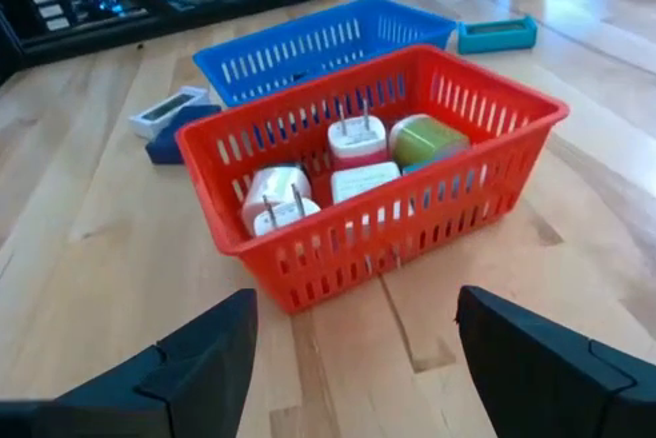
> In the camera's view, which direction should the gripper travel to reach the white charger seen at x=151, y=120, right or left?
Left
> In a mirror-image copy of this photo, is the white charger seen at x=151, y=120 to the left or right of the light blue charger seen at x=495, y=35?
Right
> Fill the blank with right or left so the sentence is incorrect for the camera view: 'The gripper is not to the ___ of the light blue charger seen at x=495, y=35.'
Left
